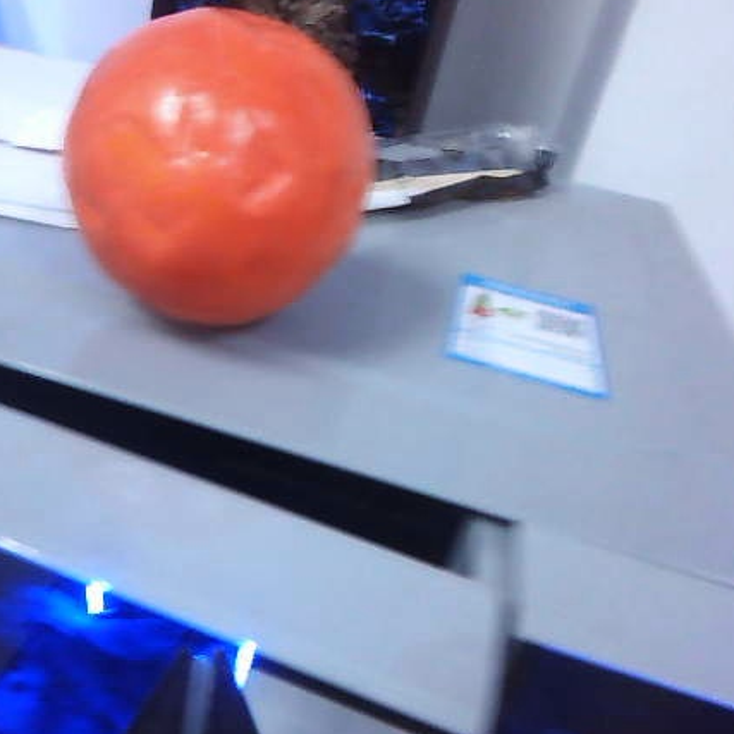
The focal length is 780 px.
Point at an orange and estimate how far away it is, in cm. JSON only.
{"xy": [220, 133], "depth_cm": 16.3}
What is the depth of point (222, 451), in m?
0.18
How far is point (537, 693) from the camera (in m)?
0.15
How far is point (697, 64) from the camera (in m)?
0.47
